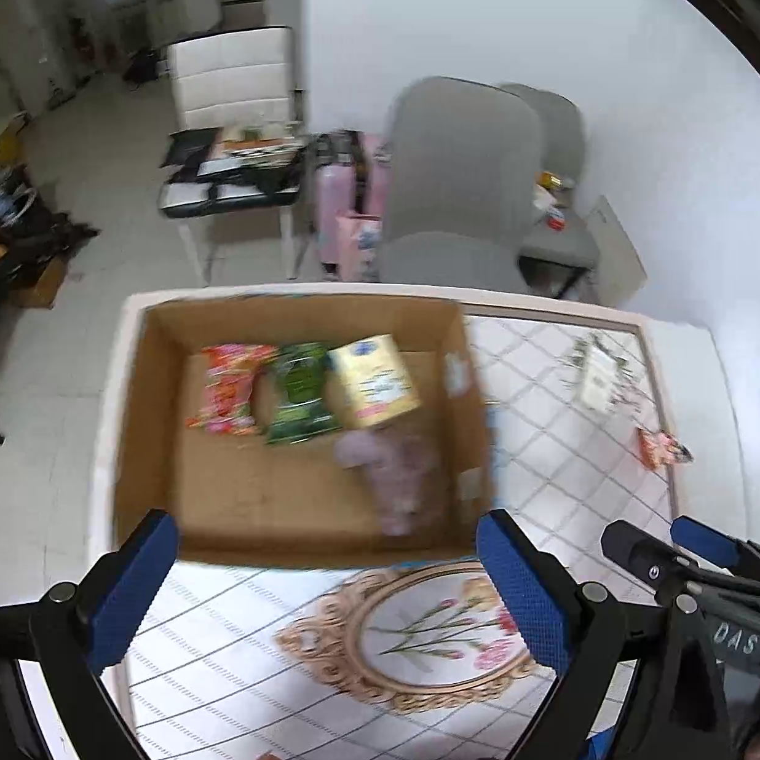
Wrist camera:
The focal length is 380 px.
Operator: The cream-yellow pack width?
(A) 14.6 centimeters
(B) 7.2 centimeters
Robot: (B) 7.2 centimeters
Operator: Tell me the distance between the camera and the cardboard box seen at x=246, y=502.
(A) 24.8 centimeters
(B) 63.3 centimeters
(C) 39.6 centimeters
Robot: (C) 39.6 centimeters
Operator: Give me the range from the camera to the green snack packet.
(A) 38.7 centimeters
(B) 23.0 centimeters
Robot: (A) 38.7 centimeters
